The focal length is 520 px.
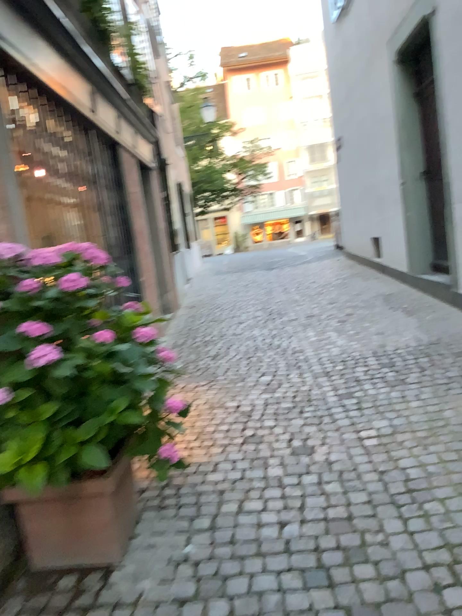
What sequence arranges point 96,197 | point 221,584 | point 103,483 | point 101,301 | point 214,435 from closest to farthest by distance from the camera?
1. point 221,584
2. point 103,483
3. point 101,301
4. point 214,435
5. point 96,197

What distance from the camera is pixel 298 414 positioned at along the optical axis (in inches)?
134

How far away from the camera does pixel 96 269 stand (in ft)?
7.82

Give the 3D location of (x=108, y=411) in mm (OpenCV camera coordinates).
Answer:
(-467, 423, 1980)

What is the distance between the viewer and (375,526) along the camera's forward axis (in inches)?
84.4

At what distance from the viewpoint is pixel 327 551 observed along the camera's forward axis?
80.0 inches

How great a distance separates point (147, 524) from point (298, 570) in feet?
2.49

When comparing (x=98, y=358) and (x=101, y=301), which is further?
(x=101, y=301)

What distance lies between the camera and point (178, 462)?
289 centimetres

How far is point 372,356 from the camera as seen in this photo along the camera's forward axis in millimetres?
4316

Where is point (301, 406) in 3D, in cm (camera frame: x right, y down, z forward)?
(48, 72, 352)

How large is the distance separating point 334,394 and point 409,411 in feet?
2.01

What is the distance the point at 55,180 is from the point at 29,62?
2.32 feet

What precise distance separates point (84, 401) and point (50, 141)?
2129mm

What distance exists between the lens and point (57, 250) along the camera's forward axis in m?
2.24

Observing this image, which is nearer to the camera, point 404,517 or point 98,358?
point 98,358

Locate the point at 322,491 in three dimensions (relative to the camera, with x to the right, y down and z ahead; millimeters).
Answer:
(442, 906, 2465)

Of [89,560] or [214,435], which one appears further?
[214,435]

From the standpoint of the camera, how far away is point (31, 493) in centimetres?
159

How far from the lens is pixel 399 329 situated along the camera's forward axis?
4.92 m

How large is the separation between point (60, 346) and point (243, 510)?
1.16m

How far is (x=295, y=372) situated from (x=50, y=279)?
8.70ft

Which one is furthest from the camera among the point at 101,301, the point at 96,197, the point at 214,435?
the point at 96,197
